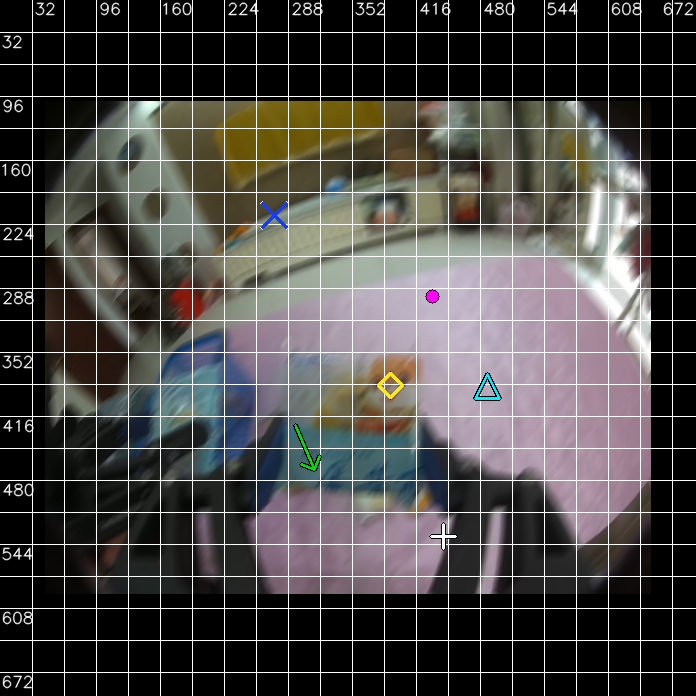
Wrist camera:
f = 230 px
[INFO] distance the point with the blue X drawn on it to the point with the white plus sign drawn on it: 73 in
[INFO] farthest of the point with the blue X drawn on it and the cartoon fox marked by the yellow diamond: The point with the blue X drawn on it
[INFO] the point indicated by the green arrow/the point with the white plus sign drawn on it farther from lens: The point with the white plus sign drawn on it
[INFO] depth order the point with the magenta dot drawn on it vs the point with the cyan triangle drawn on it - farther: The point with the magenta dot drawn on it
